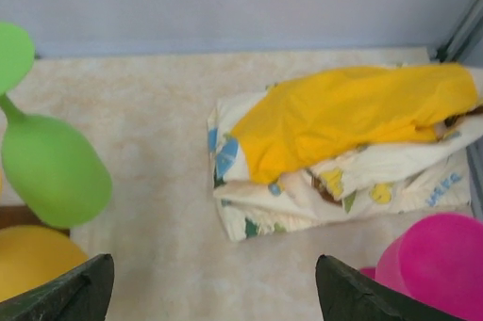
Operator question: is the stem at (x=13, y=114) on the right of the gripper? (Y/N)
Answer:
N
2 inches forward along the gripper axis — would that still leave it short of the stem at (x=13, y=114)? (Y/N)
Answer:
Y
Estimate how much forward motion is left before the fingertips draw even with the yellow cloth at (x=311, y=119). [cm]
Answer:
About 28.5 centimeters
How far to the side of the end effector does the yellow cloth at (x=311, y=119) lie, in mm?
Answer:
Right by 109 millimeters
